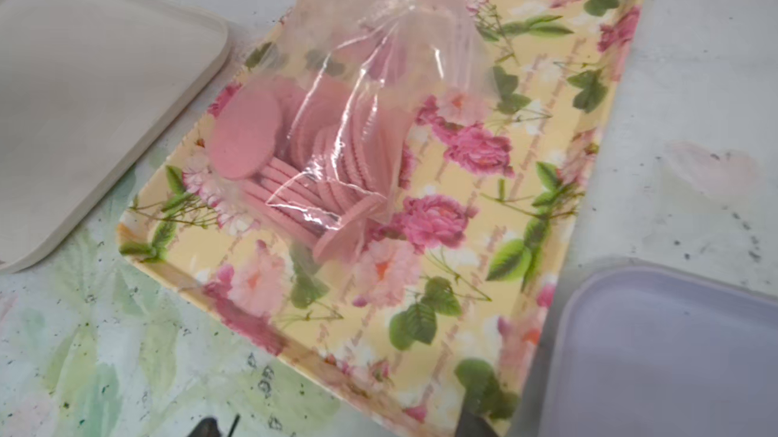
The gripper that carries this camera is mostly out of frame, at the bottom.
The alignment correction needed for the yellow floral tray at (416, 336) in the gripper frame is 3.2 centimeters right and 3.9 centimeters down.
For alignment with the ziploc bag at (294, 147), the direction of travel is left.
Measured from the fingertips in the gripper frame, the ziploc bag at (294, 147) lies 2.3 centimeters left, 2.8 centimeters up and 11.5 centimeters forward.
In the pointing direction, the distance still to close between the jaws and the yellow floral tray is 7.2 centimeters.
